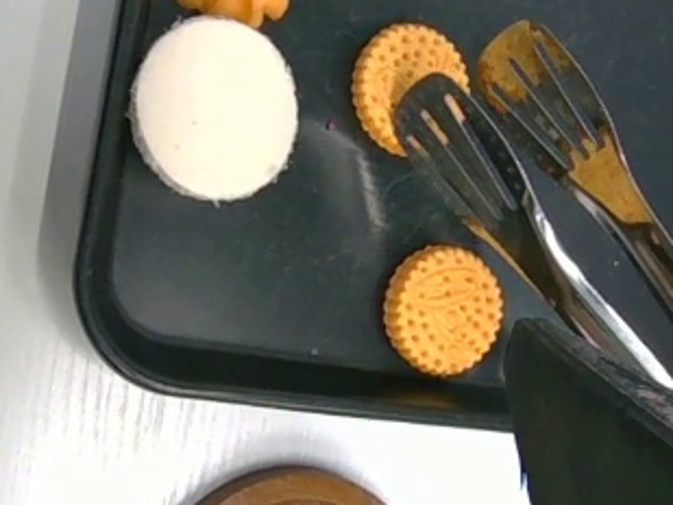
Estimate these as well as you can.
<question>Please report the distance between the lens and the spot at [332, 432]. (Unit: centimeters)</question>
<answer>34.8 cm</answer>
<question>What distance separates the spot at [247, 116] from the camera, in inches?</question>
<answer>11.7 in</answer>
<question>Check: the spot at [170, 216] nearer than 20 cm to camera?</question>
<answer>no</answer>
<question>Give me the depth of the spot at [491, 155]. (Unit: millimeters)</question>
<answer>340 mm</answer>
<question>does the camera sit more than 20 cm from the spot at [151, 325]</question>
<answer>yes</answer>
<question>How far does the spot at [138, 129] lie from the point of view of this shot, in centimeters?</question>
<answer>28.3 cm</answer>
